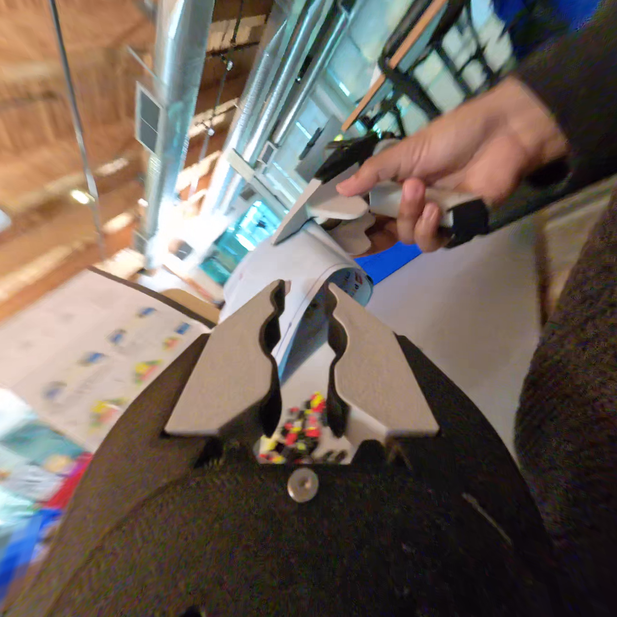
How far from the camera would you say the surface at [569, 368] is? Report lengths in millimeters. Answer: It's about 88 mm away.
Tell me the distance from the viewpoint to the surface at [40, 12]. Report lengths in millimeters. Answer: Looks like 2038 mm.
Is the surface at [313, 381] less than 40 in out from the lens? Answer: yes
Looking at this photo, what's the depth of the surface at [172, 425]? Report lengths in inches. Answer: Somewhere near 2.5 in.
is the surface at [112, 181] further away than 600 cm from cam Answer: no
